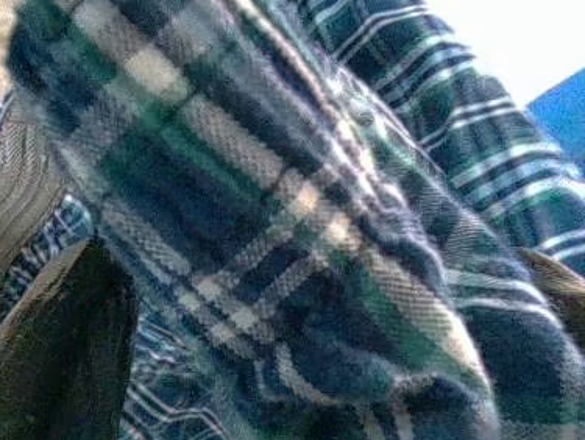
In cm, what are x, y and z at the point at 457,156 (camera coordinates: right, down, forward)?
(3.0, -1.2, 11.9)

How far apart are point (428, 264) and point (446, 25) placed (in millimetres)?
87

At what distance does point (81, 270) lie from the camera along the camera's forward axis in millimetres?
77

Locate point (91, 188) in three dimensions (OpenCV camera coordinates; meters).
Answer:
(-0.021, -0.003, 0.067)

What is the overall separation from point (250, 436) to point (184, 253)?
0.94 inches

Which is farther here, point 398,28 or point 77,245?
point 398,28

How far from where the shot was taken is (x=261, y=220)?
6.4cm

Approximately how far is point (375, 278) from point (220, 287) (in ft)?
0.05

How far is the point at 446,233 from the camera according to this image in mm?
87

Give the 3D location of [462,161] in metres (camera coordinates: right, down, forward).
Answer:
(0.031, -0.011, 0.118)

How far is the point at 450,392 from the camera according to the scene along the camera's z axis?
63 millimetres

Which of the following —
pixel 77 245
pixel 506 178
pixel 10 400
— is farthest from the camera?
pixel 506 178

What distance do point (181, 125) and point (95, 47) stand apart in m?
0.01

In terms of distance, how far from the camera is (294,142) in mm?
64

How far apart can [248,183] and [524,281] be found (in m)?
0.04

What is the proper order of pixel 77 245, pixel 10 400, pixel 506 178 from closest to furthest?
pixel 10 400 → pixel 77 245 → pixel 506 178

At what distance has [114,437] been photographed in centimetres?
7.9

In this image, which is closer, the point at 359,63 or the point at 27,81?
the point at 27,81

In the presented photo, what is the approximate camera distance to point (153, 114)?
62 mm

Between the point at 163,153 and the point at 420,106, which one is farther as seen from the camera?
the point at 420,106

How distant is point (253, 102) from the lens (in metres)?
0.06

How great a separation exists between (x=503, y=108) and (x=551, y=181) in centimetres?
1.9

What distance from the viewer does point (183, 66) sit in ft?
0.20
